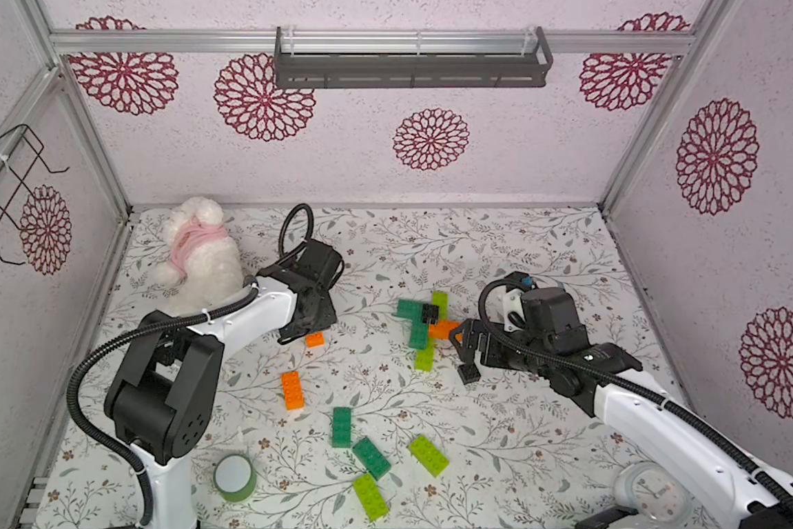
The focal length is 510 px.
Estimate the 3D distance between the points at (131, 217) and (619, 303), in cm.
112.5
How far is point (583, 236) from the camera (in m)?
1.184
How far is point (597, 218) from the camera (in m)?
1.223
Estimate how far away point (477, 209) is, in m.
1.242
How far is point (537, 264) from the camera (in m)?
1.131
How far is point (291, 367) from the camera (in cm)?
97.0
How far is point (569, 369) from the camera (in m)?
0.603
